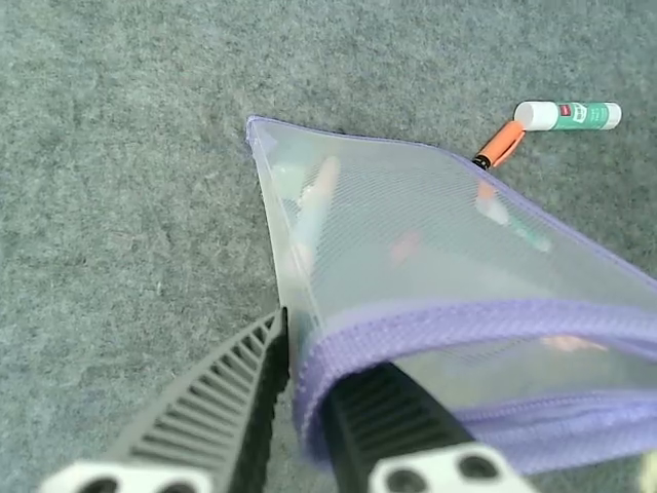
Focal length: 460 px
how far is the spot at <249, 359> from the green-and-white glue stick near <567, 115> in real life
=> 31.1 cm
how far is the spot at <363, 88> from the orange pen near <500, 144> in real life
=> 10.2 cm
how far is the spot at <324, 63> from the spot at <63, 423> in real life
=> 25.2 cm
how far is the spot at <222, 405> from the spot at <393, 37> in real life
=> 28.7 cm
